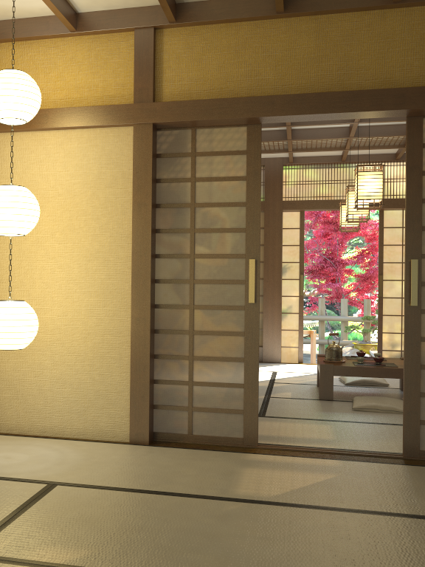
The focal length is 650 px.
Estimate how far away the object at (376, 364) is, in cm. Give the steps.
Edge pixels: (352, 363), (396, 365)
Physical size ≈ 44.7 cm
Size in pixels = √((396 - 352)² + (365 - 363)²) = 44 px
Distance = focal length × physical size / size in pixels = 650 × 44.7 / 44 = 660.3 cm
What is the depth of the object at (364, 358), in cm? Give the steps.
Edge pixels: (344, 357), (385, 360)
Physical size ≈ 44.5 cm
Size in pixels = √((385 - 344)² + (360 - 357)²) = 41 px
Distance = focal length × physical size / size in pixels = 650 × 44.5 / 41 = 705.5 cm
